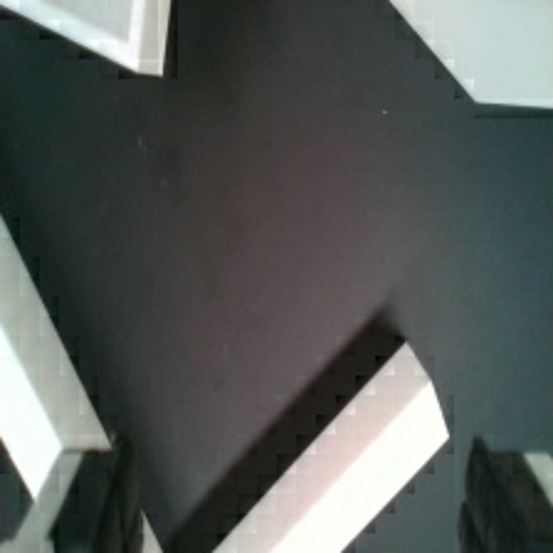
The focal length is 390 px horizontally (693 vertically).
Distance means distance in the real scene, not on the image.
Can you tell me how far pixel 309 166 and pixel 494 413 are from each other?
5.40 inches

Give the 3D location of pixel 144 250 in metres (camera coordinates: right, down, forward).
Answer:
(-0.069, -0.006, 0.197)

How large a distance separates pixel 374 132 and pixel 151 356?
0.133 meters

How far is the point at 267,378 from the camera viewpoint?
8.38 inches

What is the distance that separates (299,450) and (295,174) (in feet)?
0.289

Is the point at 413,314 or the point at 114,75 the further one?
the point at 413,314

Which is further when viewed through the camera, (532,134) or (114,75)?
(532,134)

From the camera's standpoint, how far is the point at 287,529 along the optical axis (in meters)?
0.198

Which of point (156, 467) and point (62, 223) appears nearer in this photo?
point (62, 223)

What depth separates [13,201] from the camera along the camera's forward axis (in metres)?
0.188

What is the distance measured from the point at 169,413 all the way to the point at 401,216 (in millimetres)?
138

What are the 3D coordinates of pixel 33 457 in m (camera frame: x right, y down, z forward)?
(-0.115, 0.049, 0.182)

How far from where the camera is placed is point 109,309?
0.200 metres

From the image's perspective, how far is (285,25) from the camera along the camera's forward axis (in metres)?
0.188

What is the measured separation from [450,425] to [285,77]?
14.6 cm

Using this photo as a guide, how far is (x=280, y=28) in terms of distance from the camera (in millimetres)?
188

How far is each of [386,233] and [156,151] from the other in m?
0.120

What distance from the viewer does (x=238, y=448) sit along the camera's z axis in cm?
21.7

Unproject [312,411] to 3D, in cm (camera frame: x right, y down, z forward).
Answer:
(1.8, 4.4, 21.8)

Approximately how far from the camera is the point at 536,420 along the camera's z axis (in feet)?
0.759

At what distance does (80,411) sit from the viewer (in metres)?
0.195
